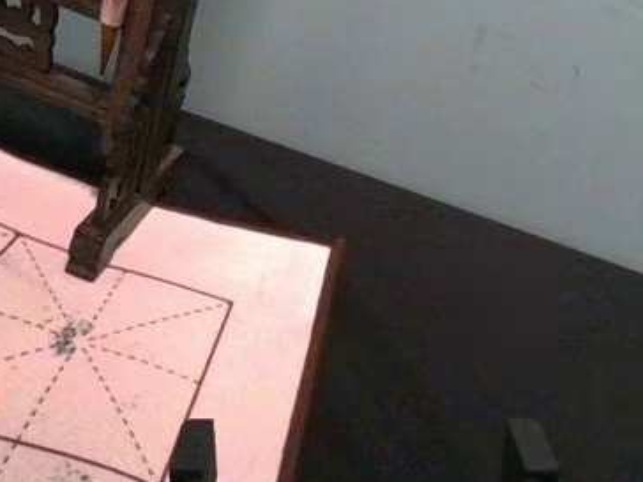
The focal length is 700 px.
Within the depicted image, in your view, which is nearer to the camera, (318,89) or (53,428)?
(53,428)

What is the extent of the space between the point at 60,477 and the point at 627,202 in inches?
14.38

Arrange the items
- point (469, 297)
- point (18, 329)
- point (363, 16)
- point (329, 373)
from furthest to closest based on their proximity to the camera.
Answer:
point (363, 16) > point (469, 297) > point (329, 373) > point (18, 329)

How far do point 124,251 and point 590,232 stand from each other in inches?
11.70

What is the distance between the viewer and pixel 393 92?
421mm

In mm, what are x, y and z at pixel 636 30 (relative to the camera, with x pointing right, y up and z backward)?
(178, 119, -387)

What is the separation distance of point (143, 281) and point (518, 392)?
182 mm

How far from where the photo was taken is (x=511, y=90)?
16.23 inches

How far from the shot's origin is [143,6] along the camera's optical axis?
27.9cm

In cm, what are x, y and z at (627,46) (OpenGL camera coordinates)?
(17.5, 11.1, -39.2)

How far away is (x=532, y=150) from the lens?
42.9 centimetres

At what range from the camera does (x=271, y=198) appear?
39.1 centimetres

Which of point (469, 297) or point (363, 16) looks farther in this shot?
point (363, 16)

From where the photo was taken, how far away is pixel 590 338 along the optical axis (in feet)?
1.263

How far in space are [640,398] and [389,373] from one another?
0.469 feet

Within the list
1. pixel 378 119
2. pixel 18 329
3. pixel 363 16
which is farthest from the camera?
pixel 378 119

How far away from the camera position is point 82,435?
0.800ft

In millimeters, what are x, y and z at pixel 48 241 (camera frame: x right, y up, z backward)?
(-123, 0, -314)

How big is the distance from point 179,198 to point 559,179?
0.236 metres

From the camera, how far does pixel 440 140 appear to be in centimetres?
43.3

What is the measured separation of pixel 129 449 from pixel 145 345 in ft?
0.163

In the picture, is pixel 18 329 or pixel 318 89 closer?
pixel 18 329

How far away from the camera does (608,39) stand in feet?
1.282
